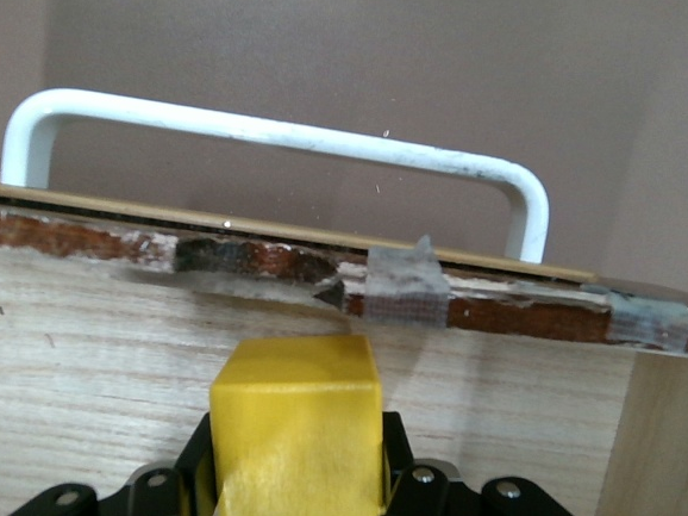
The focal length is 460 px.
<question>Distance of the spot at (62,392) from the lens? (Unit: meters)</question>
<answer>0.173 meters.</answer>
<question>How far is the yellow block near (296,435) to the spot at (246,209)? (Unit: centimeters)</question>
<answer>17.4 centimeters.</answer>
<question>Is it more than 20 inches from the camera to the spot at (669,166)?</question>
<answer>No.</answer>
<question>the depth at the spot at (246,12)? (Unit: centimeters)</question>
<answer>25.6 centimeters.</answer>
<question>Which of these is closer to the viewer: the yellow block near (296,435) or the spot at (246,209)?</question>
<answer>The yellow block near (296,435).</answer>
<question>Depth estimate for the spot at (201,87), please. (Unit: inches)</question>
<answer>10.3 inches.</answer>
